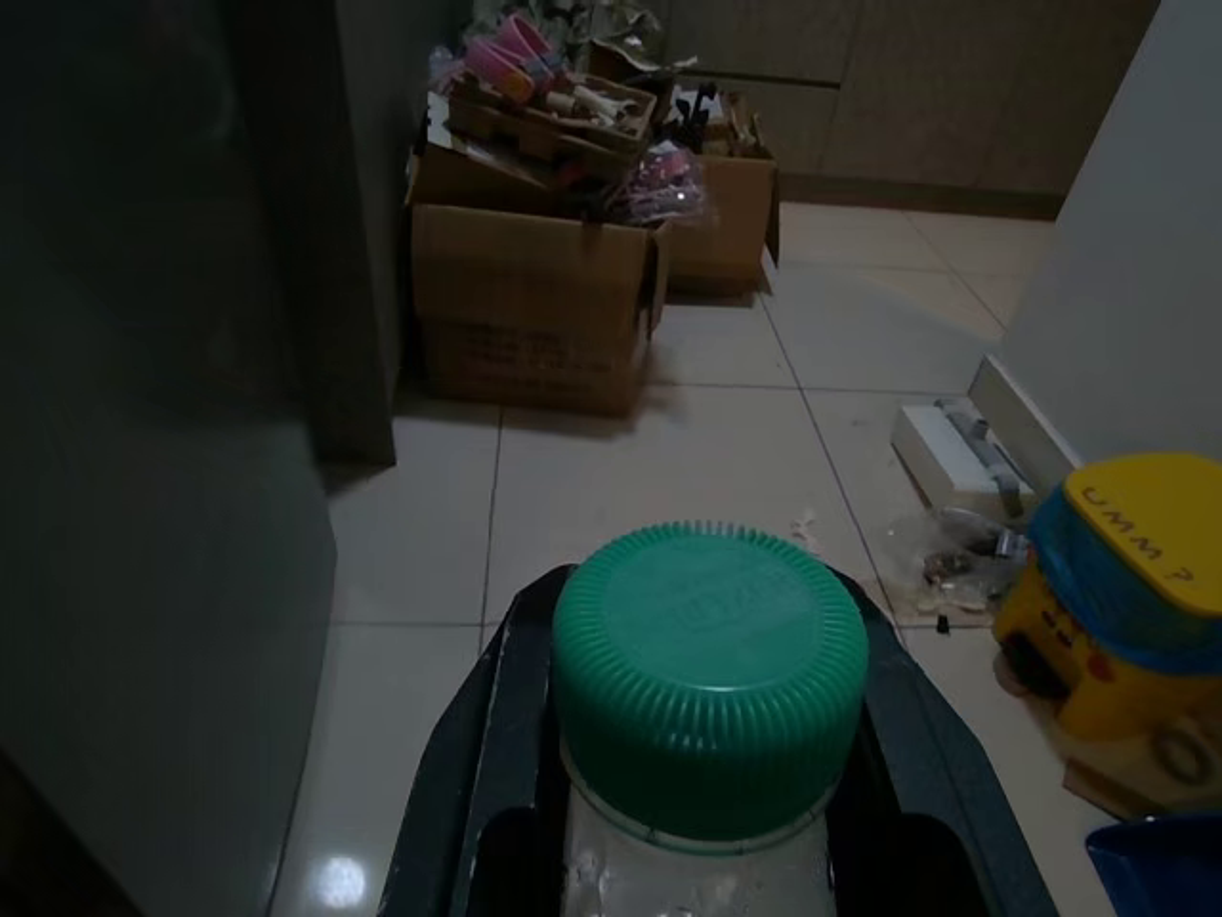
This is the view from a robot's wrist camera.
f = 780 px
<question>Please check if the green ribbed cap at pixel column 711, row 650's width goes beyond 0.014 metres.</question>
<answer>yep</answer>
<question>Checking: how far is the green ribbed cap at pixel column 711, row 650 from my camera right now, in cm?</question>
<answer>around 6 centimetres</answer>
